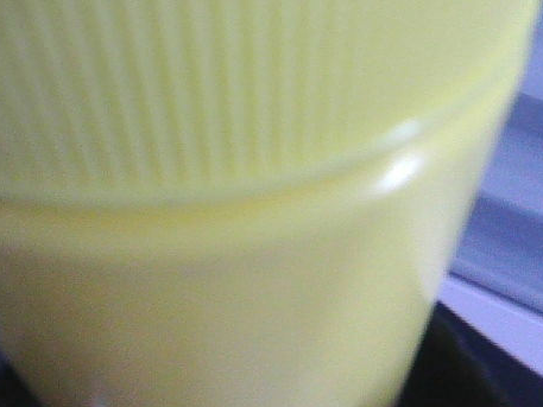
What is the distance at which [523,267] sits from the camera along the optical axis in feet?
3.15

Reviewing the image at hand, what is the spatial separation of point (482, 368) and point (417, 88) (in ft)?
0.10

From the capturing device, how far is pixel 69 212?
0.04m

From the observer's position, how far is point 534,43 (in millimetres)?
859

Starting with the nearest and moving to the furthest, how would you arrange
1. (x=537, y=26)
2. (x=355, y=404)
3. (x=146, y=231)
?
(x=146, y=231) < (x=355, y=404) < (x=537, y=26)

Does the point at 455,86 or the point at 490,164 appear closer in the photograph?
the point at 455,86

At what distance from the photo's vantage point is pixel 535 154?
93.3 cm

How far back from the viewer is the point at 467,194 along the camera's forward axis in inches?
3.90

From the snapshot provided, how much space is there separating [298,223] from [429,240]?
0.04 metres

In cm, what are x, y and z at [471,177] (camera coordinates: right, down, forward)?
(3.3, -0.5, 10.2)

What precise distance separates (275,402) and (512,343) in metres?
1.03

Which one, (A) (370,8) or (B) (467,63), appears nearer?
(A) (370,8)

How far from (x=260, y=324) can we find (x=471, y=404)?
0.02 m

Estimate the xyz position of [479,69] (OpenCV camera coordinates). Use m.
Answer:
(0.034, -0.022, 0.098)

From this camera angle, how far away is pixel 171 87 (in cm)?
3.7

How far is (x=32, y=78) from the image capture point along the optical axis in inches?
1.42

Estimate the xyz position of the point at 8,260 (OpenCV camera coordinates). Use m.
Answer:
(-0.019, 0.004, 0.042)

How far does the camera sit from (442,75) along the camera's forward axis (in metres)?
0.08

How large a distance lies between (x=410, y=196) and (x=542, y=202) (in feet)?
3.08

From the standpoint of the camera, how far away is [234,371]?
0.04 metres

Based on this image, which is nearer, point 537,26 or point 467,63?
point 467,63

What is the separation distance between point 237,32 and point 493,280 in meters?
1.02

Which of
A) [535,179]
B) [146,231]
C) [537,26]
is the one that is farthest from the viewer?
[535,179]
